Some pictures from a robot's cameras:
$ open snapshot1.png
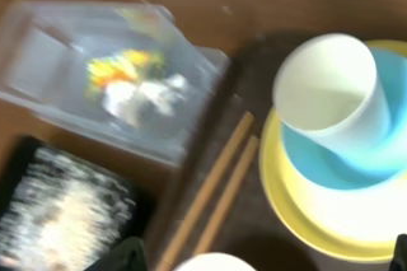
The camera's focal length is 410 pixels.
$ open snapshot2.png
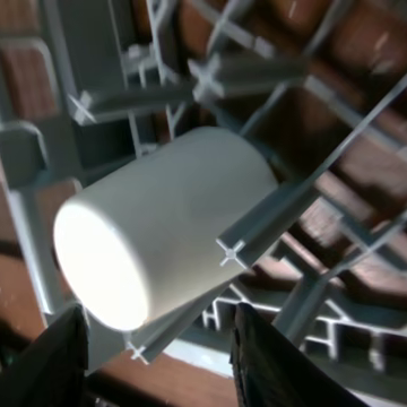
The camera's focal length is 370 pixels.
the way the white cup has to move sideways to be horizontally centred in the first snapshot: left.
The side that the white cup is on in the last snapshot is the left.
